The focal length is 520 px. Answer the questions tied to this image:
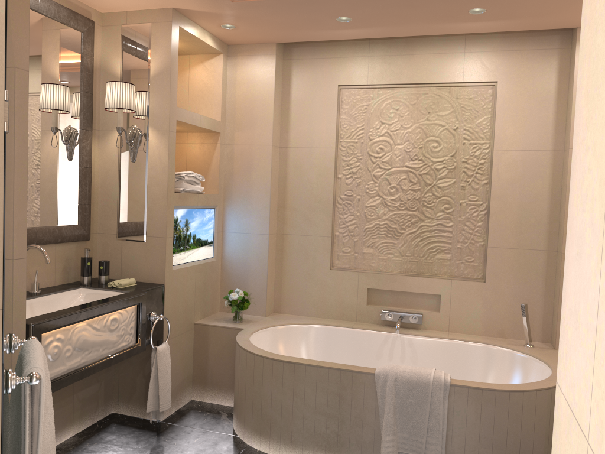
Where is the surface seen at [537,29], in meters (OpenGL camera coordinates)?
(1.50, 1.26, -3.34)

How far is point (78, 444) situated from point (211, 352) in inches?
37.8

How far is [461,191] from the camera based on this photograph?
11.6 ft

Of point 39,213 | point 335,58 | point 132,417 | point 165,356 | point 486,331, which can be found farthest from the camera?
point 335,58

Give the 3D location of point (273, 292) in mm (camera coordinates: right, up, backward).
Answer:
(-219, -494, -3928)

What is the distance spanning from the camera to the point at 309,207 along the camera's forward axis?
384cm

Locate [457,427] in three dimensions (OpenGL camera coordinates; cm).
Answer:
(76, -98, -256)

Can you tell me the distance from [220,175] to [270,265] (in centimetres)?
75

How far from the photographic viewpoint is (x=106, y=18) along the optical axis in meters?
3.22

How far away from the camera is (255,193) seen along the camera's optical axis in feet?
12.5

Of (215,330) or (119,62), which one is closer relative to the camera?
(119,62)

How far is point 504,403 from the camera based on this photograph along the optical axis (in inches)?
98.7

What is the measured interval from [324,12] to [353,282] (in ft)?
5.94

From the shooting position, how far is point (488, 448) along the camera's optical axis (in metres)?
2.53

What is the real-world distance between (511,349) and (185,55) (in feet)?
9.85

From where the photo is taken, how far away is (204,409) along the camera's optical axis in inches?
135

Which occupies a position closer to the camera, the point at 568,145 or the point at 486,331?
the point at 568,145

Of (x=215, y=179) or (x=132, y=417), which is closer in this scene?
(x=132, y=417)

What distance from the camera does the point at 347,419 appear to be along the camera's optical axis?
8.92 feet

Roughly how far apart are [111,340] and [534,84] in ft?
9.71

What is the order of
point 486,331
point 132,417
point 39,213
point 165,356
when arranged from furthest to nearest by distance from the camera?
point 486,331 → point 132,417 → point 165,356 → point 39,213

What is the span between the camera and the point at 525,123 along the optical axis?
133 inches

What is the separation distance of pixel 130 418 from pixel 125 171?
5.02 feet
